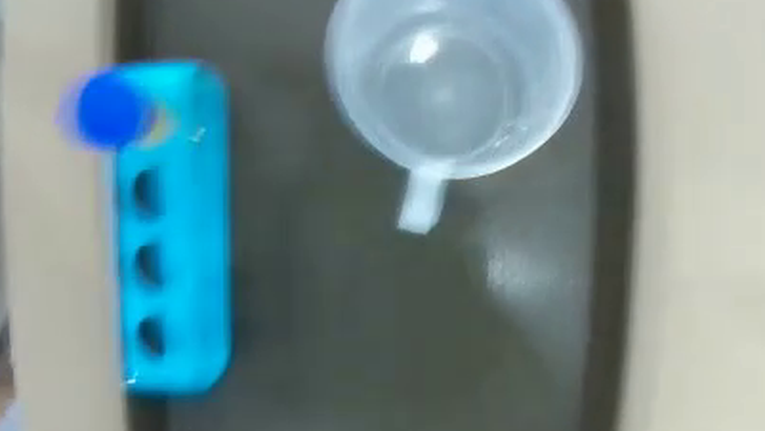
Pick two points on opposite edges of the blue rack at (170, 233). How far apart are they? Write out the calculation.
Real span ≈ 17.8 cm
Edge pixels: (144, 64), (163, 395)
Span in the image = √((163 - 144)² + (395 - 64)²) = 332 px
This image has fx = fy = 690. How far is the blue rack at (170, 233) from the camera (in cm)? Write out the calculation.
Distance from the camera = focal length · real span / span in the image = 690 · 17.8 / 332 = 37.0 cm
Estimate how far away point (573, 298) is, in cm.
37.5
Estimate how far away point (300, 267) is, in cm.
39.5
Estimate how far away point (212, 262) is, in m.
0.377
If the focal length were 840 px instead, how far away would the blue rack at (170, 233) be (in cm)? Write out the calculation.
Distance from the camera = focal length · real span / span in the image = 840 · 17.8 / 332 = 45.0 cm
